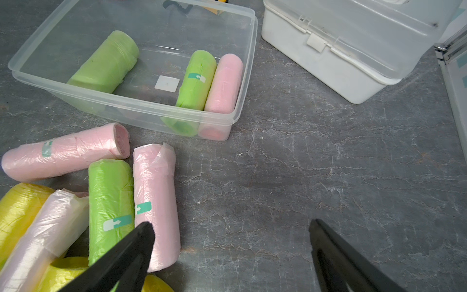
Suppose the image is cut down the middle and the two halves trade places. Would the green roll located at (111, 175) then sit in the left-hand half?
no
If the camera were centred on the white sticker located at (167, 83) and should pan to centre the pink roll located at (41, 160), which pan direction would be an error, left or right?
right
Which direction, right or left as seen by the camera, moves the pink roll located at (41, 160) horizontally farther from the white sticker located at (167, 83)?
left
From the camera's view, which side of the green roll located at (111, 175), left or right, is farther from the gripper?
left
